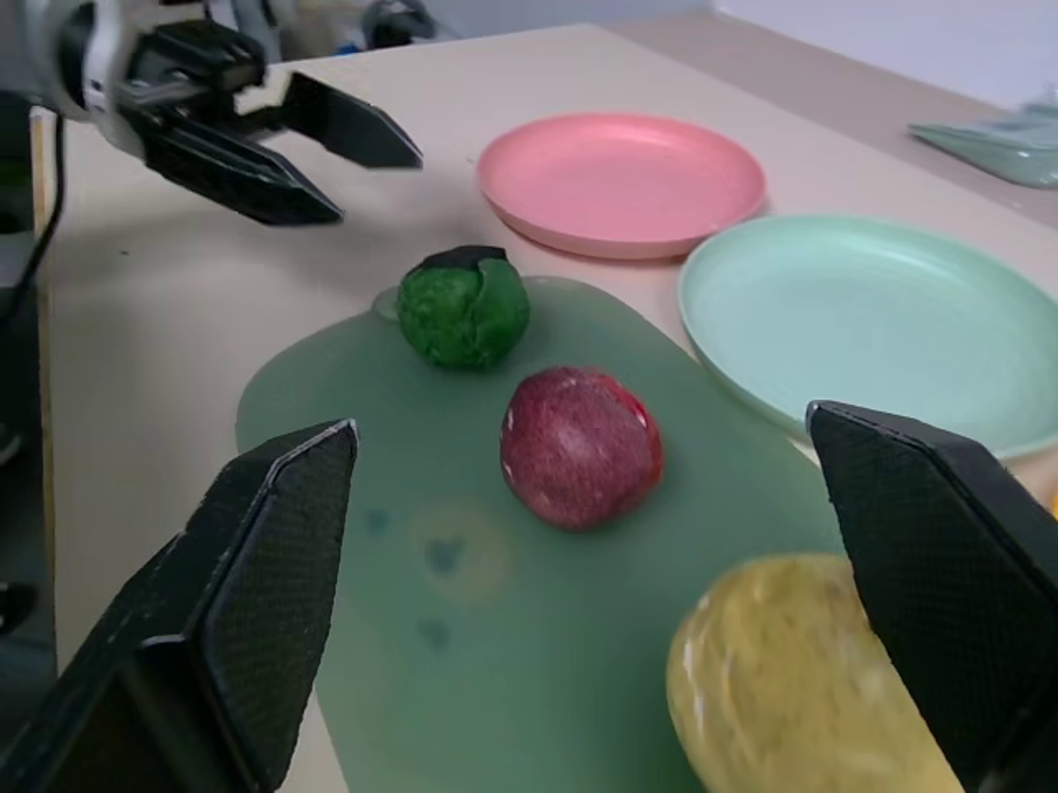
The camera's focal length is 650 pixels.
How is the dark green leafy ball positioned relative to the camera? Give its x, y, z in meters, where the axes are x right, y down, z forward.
(-0.028, -0.041, 0.282)
